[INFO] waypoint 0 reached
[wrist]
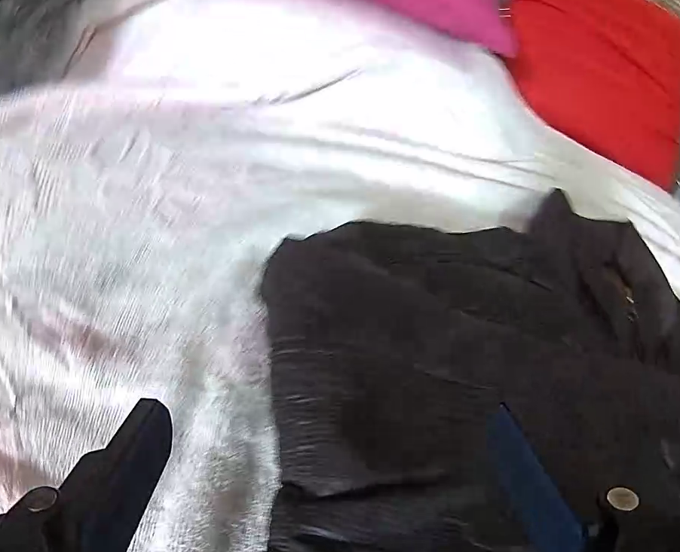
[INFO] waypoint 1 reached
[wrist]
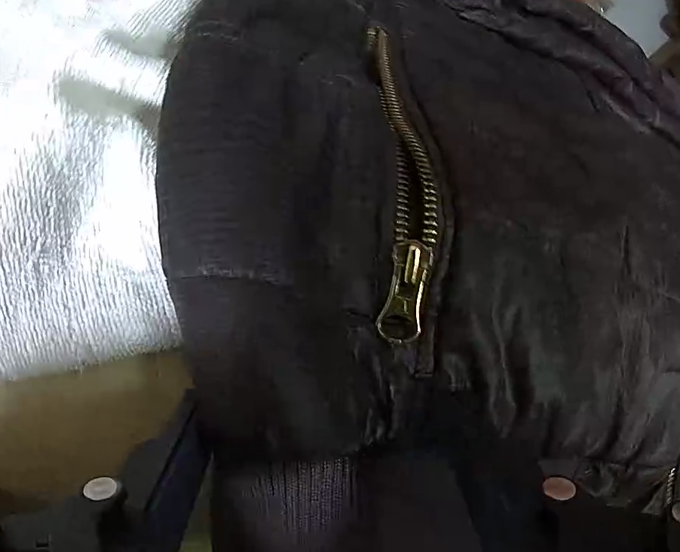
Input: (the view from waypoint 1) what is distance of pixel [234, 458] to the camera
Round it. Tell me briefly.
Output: Pixel [234, 458] has a depth from the camera of 10 centimetres.
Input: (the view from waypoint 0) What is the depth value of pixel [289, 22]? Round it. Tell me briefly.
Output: Pixel [289, 22] is at a depth of 42 centimetres.
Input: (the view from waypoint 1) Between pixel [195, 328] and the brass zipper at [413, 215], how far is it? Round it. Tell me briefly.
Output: As the crow flies, the brass zipper at [413, 215] to pixel [195, 328] is 8 centimetres.
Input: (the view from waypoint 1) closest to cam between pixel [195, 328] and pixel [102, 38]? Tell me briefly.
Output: Of pixel [195, 328] and pixel [102, 38], the shallower in depth is pixel [195, 328].
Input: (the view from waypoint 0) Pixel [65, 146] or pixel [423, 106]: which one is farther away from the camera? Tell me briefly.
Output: Between pixel [65, 146] and pixel [423, 106], the greater distance from the camera belongs to pixel [423, 106].
